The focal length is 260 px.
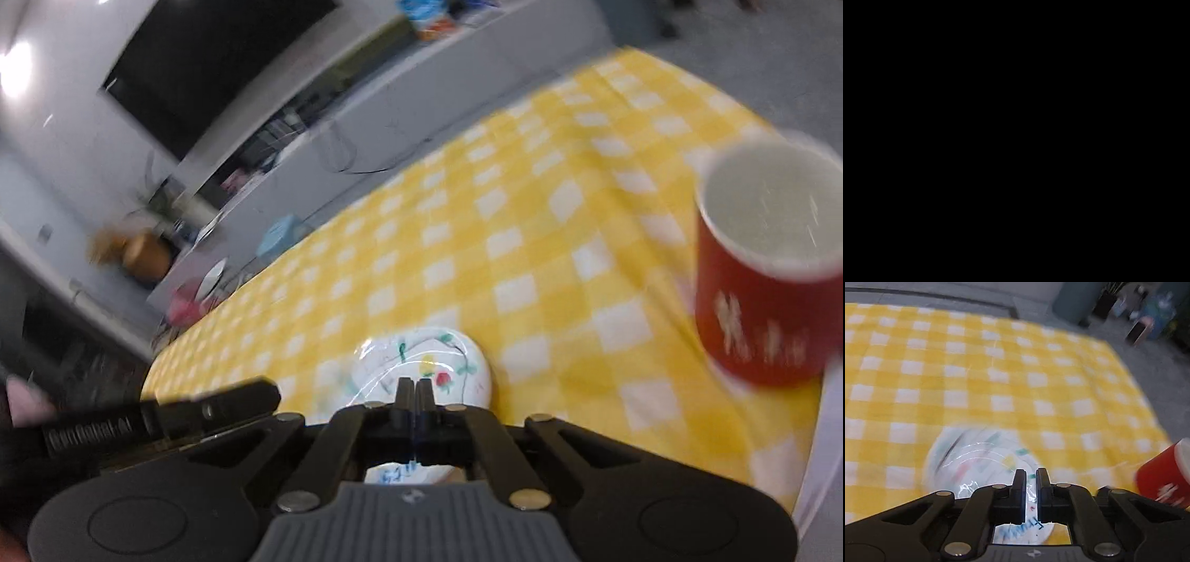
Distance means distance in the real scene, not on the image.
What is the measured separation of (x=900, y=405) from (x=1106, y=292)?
1833mm

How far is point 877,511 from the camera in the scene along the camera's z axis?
0.199 m

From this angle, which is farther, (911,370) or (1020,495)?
(911,370)

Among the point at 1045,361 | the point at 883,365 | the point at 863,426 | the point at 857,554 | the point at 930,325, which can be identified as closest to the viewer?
the point at 857,554

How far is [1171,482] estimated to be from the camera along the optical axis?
279 mm

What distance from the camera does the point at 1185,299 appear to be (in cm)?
192.2

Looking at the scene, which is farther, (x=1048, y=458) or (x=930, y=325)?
(x=930, y=325)

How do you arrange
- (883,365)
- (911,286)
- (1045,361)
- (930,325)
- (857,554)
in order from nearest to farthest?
(857,554), (883,365), (930,325), (1045,361), (911,286)

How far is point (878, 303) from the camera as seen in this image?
1.035 meters

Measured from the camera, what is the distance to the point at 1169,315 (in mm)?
1800

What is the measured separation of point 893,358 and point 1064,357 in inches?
11.63

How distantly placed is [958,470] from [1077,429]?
0.589 ft

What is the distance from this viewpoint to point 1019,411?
13.24 inches

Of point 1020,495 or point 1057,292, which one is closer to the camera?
point 1020,495

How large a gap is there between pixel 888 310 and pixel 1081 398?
363mm

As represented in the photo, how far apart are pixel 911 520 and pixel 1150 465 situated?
0.328 metres

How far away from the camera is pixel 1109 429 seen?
0.365 metres

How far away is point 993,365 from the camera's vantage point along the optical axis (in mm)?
377

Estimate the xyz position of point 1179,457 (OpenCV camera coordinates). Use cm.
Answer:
(20.4, 4.6, 27.7)

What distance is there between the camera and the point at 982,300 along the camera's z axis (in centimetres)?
135.0

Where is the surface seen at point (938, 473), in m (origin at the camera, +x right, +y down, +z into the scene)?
(-0.078, 0.052, 0.243)

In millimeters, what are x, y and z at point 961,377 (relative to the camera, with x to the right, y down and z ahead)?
(-75, -60, 339)

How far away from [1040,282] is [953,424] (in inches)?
59.37
